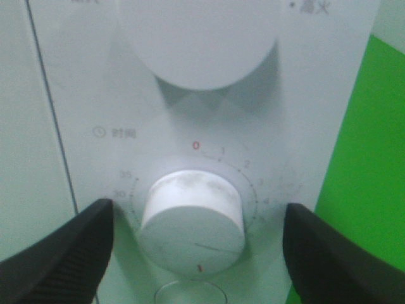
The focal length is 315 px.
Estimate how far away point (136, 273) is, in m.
0.144
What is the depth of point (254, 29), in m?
0.073
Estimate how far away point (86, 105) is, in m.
0.101
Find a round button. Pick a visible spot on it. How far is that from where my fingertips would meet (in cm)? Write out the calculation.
Where the fingertips would meet: pixel (202, 222), depth ≈ 12.0 cm
Round button: pixel (190, 294), depth ≈ 15.1 cm
Ahead = object depth − fingertip depth = 15.1 − 12.0 = 3.1 cm
Right of the fingertips ≈ -0.6 cm
Down from the fingertips ≈ 4.2 cm
Total distance = √(ahead² + right² + down²) = √(3.1² + (-0.6)² + 4.2²) = 5.3 cm
